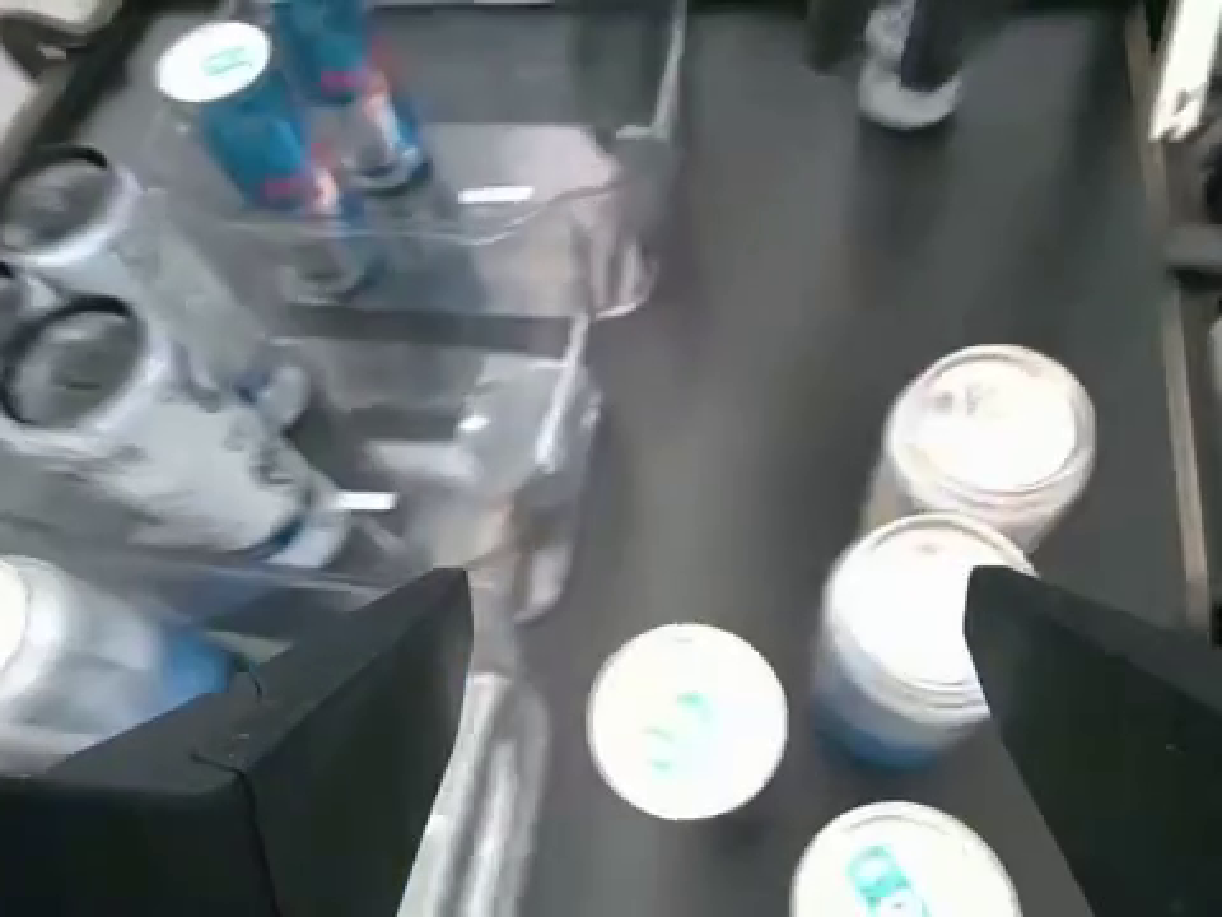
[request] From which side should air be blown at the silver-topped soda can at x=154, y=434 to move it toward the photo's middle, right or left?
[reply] left
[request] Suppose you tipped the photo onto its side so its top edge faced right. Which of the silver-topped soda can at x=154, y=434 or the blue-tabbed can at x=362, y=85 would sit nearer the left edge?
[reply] the silver-topped soda can
